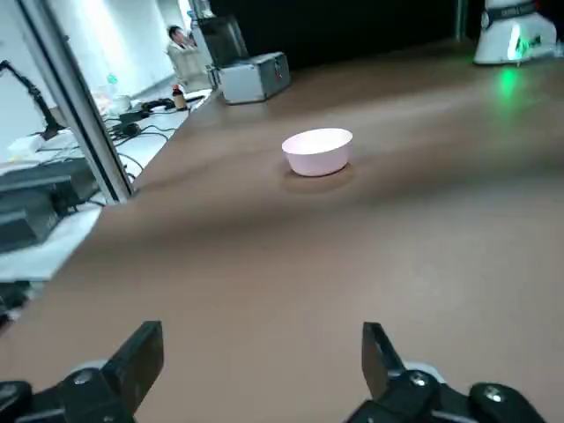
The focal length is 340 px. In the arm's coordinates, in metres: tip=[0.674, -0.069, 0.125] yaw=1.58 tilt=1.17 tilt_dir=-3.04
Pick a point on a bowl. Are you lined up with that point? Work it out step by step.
Bowl: pixel (322, 156)
Spot straight below the gripper: below the picture
Gap right in the picture ~ 0.046 m
Gap up in the picture ~ 0.401 m
Picture right, in the arm's axes = (cos(yaw), sin(yaw)) = (cos(1.58), sin(1.58)) = (-0.009, 1.000)
Picture up, in the arm's axes = (-sin(yaw), cos(yaw)) = (-1.000, -0.009)
Move = gap right * picture right + gap up * picture up = 0.046 * (-0.009, 1.000) + 0.401 * (-1.000, -0.009) = (-0.401, 0.042) m
Goal = tip + move = (0.674, -0.069) + (-0.401, 0.042) = (0.273, -0.027) m
Distance to move = sqrt((-0.401)**2 + 0.042**2) = 0.403 m
Lined up (within 0.02 m)? 0.403 >= 0.02, so no
